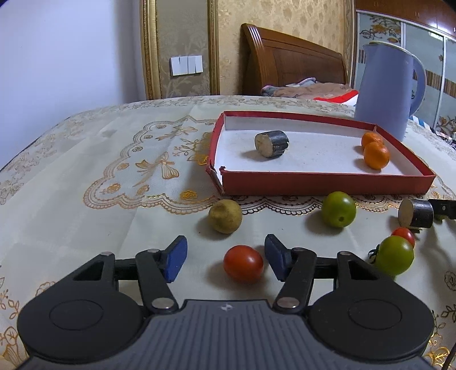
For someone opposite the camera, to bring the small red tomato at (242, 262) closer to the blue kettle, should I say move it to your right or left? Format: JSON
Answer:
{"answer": "left"}
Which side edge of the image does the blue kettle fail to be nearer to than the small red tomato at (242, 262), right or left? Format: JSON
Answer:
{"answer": "left"}
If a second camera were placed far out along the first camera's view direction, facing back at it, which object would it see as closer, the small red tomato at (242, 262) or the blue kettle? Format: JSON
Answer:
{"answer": "the blue kettle"}
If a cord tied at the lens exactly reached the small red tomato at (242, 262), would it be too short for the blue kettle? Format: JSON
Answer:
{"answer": "yes"}
